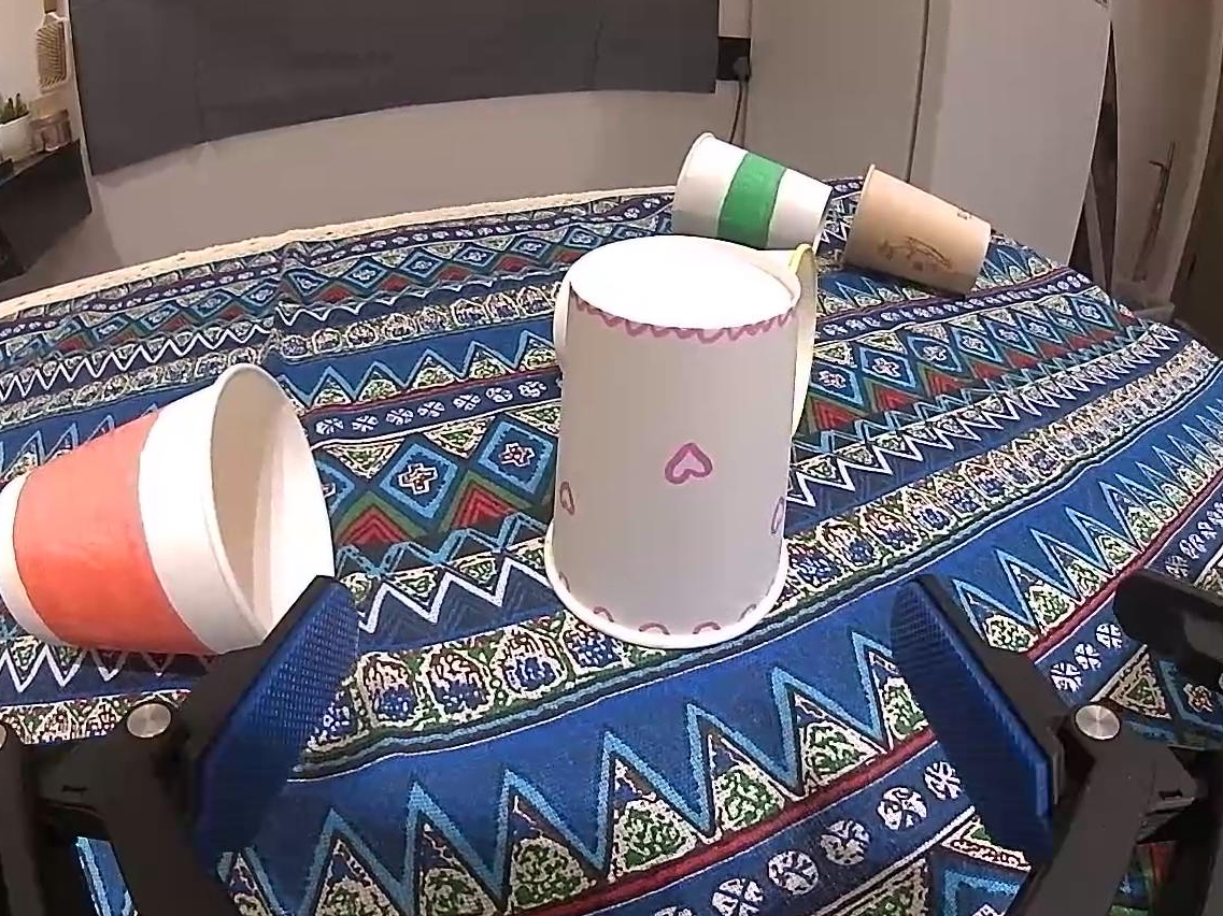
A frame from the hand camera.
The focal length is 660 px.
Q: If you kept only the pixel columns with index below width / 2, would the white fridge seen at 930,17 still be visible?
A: no
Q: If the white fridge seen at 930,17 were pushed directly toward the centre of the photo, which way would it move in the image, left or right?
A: left
